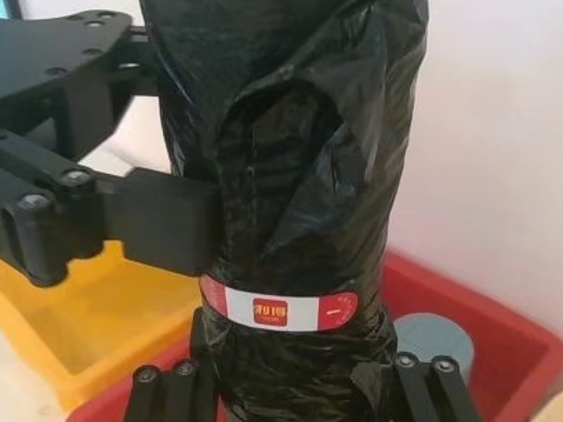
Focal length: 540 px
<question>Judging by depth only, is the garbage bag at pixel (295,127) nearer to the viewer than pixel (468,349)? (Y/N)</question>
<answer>Y</answer>
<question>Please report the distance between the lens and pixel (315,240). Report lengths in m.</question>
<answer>0.113 m</answer>
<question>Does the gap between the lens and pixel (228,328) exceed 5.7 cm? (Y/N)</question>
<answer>Y</answer>
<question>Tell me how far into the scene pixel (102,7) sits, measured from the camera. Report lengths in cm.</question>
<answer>61.4 cm</answer>
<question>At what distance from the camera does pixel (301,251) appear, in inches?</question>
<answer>4.5 in</answer>
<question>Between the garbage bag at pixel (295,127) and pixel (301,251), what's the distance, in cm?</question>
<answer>2.8 cm</answer>
